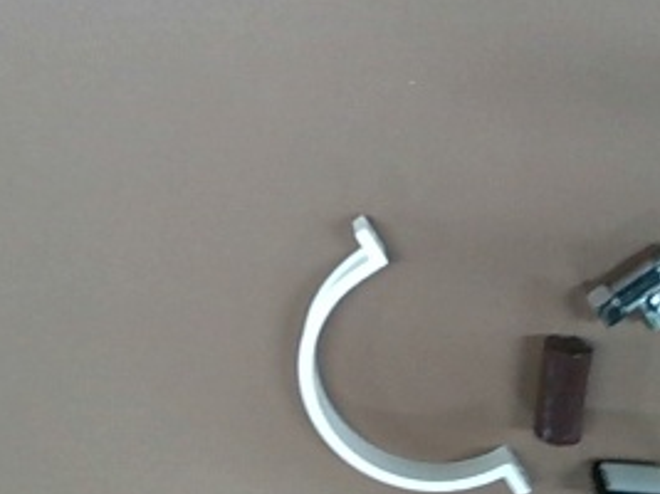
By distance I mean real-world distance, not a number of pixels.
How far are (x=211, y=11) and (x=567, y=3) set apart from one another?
19.9 cm

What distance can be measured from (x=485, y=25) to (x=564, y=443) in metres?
0.252

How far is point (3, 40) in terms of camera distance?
1.807 feet

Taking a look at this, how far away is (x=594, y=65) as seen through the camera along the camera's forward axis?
534 mm

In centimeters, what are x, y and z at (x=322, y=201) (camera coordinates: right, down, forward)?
(-0.4, -2.7, 56.7)

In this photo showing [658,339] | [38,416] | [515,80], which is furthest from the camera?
[38,416]

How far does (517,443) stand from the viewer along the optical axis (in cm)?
60.7

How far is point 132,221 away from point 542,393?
26.8 centimetres

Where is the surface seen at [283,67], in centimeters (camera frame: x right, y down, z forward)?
(-2.7, -10.2, 54.6)

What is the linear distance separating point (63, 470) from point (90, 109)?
0.240 meters

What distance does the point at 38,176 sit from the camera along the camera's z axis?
574mm

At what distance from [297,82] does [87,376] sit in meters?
0.230

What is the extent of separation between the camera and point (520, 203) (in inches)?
22.06

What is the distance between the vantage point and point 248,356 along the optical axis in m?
0.600

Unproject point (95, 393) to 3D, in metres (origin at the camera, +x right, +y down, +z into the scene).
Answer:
(-0.149, 0.093, 0.614)

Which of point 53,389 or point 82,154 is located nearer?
point 82,154

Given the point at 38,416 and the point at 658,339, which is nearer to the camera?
the point at 658,339

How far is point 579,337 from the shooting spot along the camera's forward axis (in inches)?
22.88

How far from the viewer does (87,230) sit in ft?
1.910

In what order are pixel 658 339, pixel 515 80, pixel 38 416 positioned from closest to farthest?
pixel 515 80
pixel 658 339
pixel 38 416

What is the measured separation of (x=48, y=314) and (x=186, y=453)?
0.410 ft

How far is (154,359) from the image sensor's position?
605 millimetres

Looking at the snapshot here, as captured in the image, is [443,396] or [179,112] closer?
[179,112]
